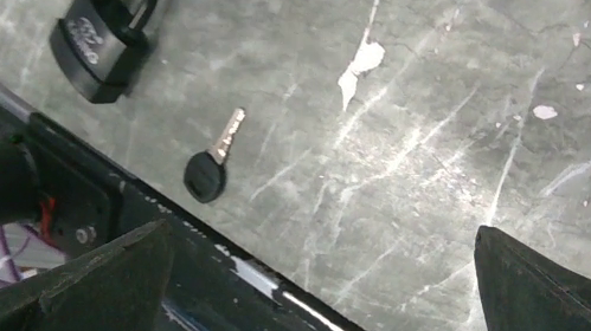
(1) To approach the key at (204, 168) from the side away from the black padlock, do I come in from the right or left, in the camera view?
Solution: right
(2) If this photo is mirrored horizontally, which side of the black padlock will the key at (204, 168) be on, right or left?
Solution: left
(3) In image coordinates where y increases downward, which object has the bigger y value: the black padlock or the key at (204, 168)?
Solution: the key
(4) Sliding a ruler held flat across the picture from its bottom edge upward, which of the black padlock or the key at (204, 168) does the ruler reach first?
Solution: the key
